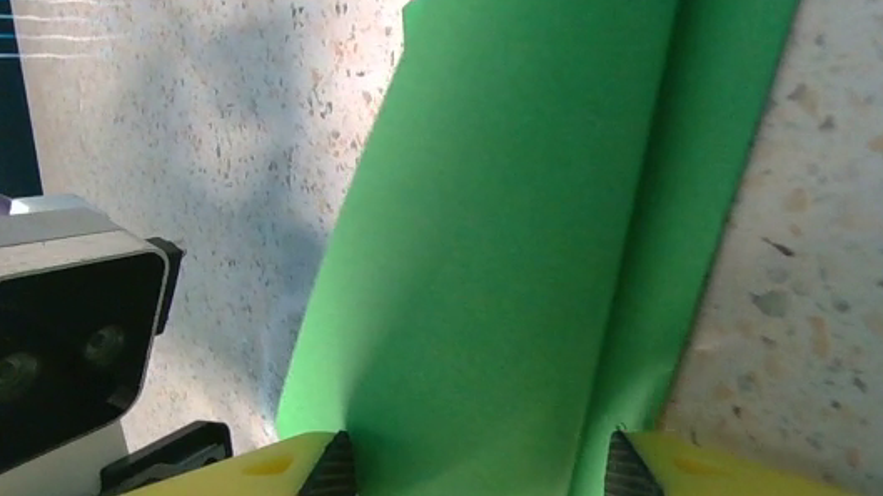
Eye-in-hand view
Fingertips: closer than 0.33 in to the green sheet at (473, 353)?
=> no
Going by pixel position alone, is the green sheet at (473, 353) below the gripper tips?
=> no
